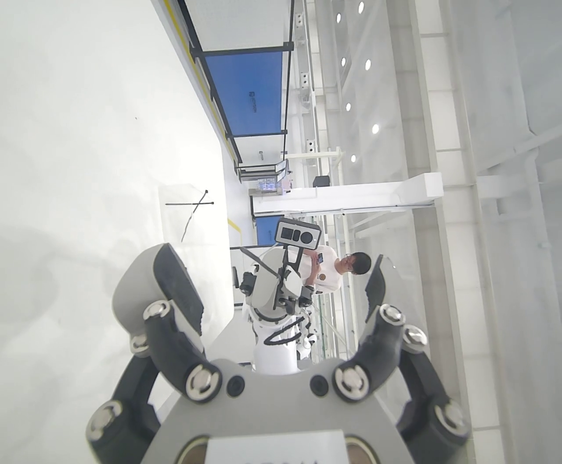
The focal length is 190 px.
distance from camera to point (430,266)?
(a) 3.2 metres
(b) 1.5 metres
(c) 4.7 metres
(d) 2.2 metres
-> (a)
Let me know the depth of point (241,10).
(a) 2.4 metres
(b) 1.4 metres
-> (b)
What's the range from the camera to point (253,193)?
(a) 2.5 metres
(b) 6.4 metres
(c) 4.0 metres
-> (c)
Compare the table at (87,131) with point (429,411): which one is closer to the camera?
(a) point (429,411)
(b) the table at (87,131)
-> (a)
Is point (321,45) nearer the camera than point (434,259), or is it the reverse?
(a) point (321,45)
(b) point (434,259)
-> (b)
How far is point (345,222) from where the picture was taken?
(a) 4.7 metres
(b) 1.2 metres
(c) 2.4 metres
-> (a)
